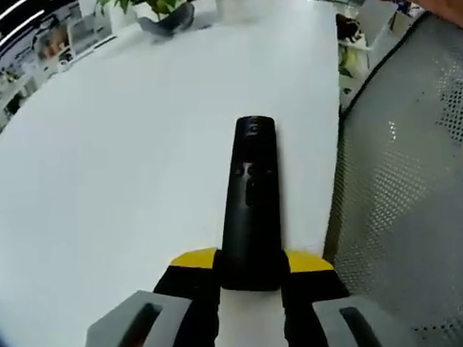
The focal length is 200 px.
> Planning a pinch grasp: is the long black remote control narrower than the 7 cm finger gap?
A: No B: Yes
B
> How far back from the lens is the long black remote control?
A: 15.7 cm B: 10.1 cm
B
